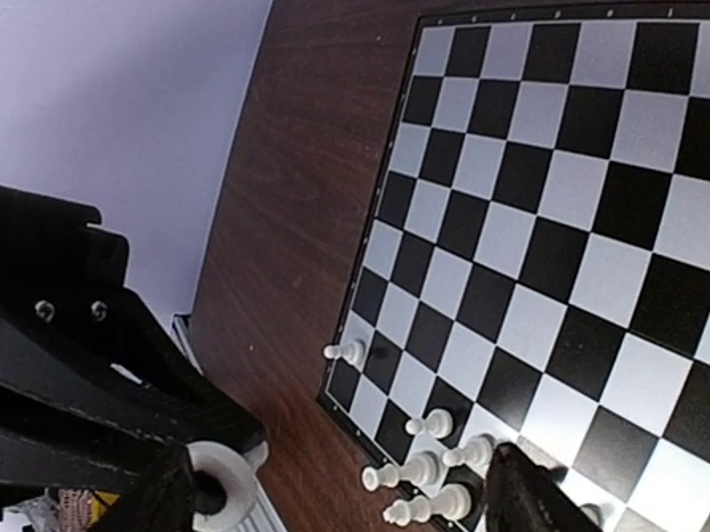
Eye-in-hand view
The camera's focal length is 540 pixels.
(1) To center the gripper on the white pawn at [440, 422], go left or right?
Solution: For the white pawn at [440, 422], it's right.
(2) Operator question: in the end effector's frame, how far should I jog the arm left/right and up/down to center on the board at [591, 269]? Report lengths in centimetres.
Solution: Shift 10.6 centimetres to the right and 2.8 centimetres down.
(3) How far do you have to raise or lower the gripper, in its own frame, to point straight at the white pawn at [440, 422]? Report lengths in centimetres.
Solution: It's 12.5 centimetres down.
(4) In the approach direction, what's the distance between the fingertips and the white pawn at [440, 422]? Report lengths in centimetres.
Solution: Something like 12.2 centimetres.
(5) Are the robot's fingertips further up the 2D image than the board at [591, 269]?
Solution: No.
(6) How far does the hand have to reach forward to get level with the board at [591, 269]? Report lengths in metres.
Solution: Close to 0.114 metres.
